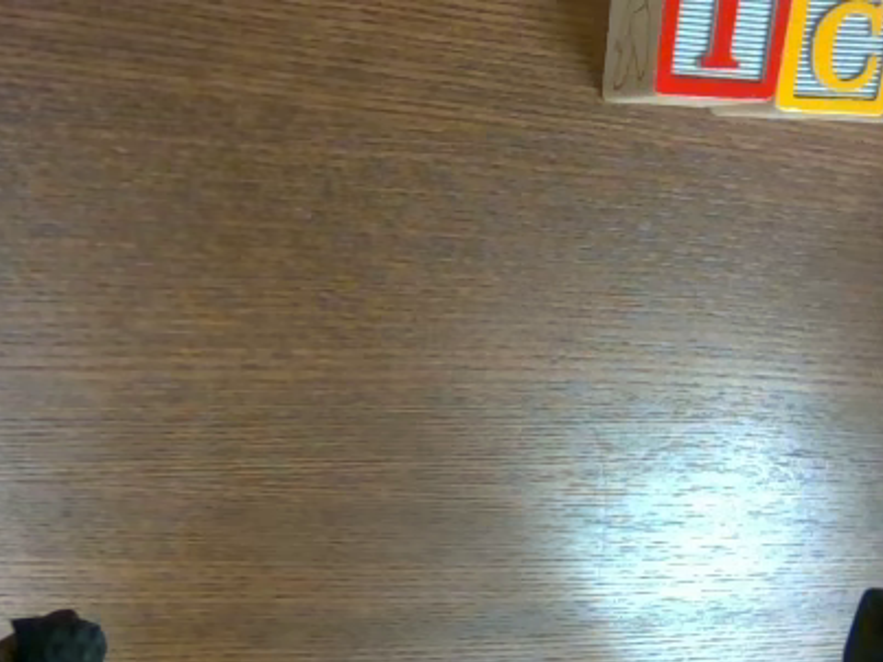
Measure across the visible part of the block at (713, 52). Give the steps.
Real size ≈ 4.0 cm
Edges: (608, 52), (781, 52)
Apparent size = 781 - 608 = 173 px
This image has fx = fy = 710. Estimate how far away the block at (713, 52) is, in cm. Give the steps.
Distance = focal length · real size / apparent size = 710 · 4.0 / 173 = 16.4 cm
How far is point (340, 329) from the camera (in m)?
0.193
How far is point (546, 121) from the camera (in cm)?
18.4
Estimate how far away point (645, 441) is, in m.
0.221
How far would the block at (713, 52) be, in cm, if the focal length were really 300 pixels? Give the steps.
Distance = focal length · real size / apparent size = 300 · 4.0 / 173 = 6.9 cm
